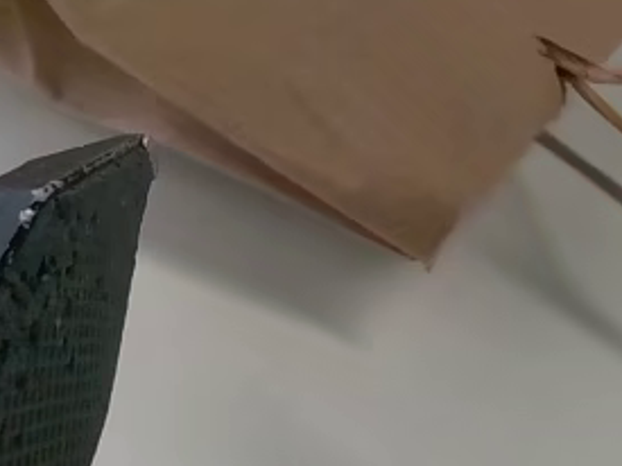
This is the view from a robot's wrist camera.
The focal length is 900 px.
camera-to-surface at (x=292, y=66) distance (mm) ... 172
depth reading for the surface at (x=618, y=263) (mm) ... 185
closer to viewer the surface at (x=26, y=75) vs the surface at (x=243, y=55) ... surface at (x=243, y=55)
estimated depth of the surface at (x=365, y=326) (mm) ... 179
